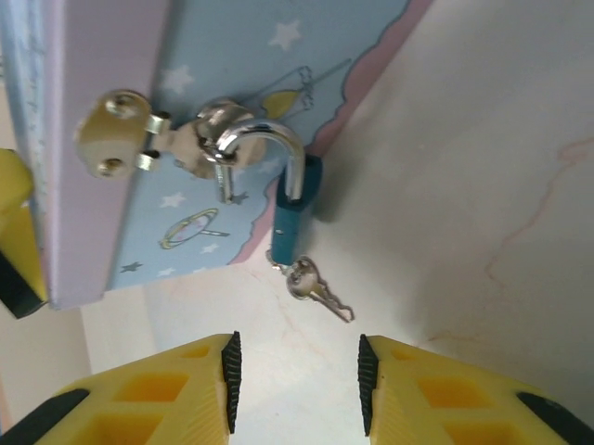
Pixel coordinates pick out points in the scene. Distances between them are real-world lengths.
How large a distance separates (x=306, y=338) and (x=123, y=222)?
0.251 feet

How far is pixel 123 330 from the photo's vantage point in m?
0.374

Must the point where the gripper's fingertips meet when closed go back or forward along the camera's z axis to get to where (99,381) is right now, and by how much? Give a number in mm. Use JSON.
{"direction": "back", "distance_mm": 27}

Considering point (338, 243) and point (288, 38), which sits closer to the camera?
point (288, 38)

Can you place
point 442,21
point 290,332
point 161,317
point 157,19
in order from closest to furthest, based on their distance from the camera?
point 157,19, point 442,21, point 290,332, point 161,317

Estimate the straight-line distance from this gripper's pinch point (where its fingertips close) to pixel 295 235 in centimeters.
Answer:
3.6

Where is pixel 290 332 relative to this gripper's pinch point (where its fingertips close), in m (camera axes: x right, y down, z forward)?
(-0.003, 0.009, 0.049)

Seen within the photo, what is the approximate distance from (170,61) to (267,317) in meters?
0.113

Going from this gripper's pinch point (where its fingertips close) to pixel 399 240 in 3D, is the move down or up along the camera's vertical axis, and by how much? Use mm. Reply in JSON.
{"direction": "up", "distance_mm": 29}

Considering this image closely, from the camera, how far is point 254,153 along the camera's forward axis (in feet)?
0.295

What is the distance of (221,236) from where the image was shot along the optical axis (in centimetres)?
13.0

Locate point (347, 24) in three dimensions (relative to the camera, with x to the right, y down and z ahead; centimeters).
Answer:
(1.1, -4.2, 7.7)

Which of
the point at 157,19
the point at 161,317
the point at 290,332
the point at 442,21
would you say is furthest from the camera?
the point at 161,317

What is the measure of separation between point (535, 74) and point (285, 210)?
6.8 cm

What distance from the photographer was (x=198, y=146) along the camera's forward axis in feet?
0.266

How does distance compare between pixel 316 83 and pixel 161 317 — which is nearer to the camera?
pixel 316 83

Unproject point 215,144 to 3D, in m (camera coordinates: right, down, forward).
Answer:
(-0.017, -0.017, 0.080)

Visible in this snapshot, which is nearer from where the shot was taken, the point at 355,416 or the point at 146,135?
the point at 146,135

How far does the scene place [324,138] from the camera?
10.8 cm

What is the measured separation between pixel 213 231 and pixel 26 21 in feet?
0.241

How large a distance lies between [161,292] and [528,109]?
247mm

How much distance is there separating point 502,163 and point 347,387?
8.6cm

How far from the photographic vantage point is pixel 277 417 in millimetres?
158

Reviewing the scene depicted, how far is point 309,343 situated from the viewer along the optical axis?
5.27 inches

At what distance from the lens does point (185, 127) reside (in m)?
0.077

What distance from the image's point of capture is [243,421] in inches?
7.26

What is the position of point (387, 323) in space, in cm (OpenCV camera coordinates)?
(2.7, 2.9, 10.5)
